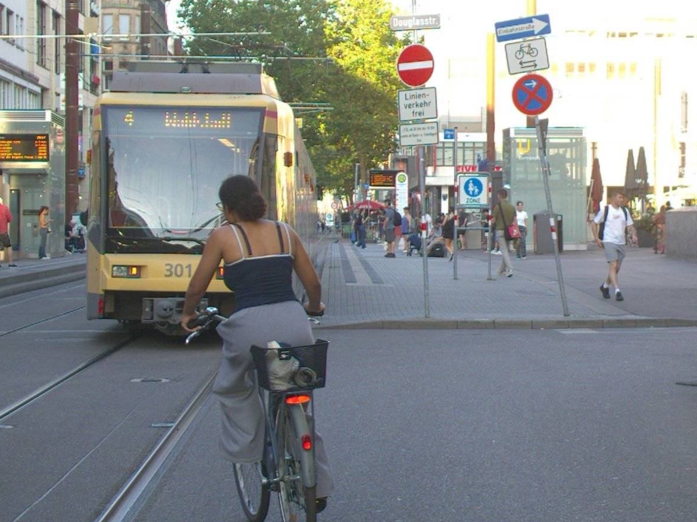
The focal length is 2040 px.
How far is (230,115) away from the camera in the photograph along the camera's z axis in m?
24.0

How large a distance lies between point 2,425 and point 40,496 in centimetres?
420

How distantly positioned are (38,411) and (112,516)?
6085 mm

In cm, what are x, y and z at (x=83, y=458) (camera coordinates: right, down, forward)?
(-169, 125, 1310)

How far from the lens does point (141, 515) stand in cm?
1055

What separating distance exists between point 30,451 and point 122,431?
4.23 ft

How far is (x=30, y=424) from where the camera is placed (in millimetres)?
15437

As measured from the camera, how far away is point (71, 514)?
10.7m

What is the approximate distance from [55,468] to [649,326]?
16.3m

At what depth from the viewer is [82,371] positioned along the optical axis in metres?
20.5

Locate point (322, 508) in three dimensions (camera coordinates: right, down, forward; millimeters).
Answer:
(-115, 1089, 9069)

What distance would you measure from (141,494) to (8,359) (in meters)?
11.0

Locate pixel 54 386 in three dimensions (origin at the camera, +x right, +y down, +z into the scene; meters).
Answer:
(-2.68, 1.13, 18.76)

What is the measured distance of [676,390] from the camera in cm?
1823

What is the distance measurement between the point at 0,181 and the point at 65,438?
135 feet

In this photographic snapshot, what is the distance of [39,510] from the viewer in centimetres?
1078

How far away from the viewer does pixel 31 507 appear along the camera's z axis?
10984 millimetres

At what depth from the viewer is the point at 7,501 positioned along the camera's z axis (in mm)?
11077
